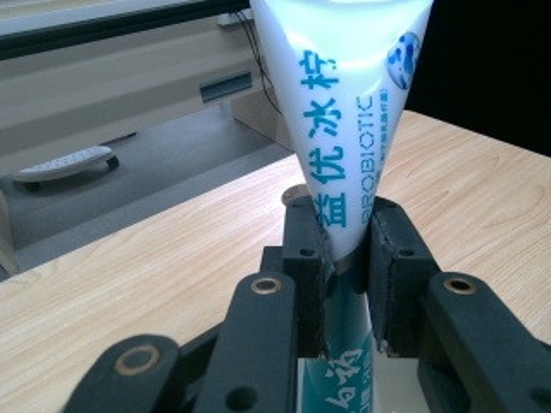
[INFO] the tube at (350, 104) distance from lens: 76 mm
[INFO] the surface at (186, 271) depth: 336 mm
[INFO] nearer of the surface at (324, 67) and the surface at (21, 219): the surface at (324, 67)
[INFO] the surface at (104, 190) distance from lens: 1602 mm
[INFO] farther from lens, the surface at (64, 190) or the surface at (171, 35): the surface at (64, 190)
